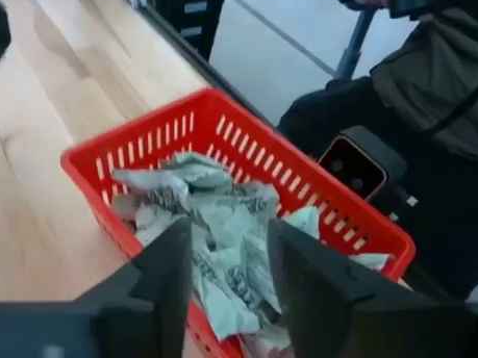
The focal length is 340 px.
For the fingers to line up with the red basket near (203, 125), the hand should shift 1 cm to the left.
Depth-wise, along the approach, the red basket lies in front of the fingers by 13 cm.
